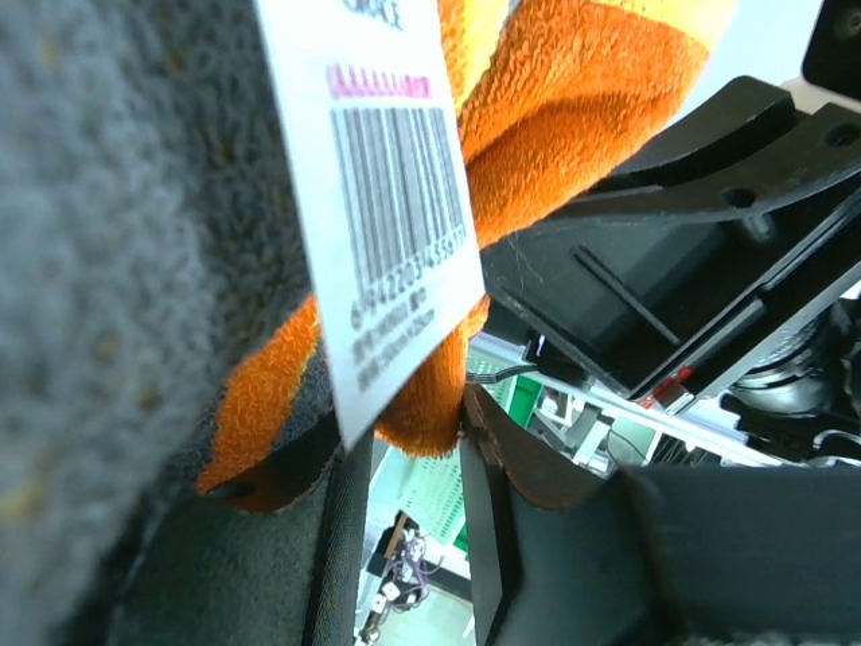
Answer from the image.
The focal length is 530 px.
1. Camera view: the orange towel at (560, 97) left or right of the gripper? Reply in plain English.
In the photo, the orange towel at (560, 97) is found to the right of the gripper.
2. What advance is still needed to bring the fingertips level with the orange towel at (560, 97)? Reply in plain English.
The remaining forward travel before the fingers are even with the orange towel at (560, 97) is 2.9 cm.
